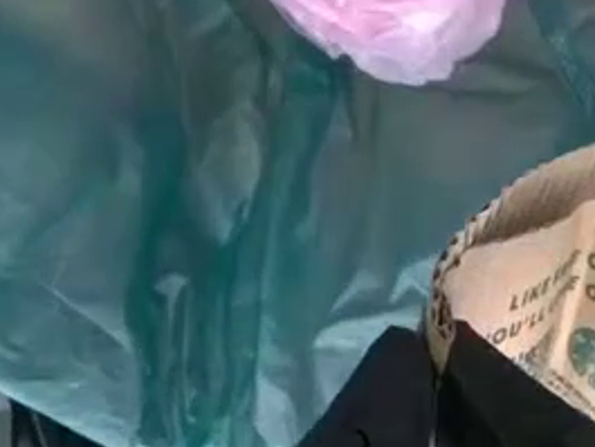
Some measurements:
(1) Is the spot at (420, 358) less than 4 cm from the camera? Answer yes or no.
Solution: No.
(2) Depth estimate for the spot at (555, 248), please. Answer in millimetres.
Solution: 129 mm.
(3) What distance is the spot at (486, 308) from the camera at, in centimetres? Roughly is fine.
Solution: 12 cm.
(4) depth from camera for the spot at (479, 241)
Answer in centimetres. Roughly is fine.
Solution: 11 cm.
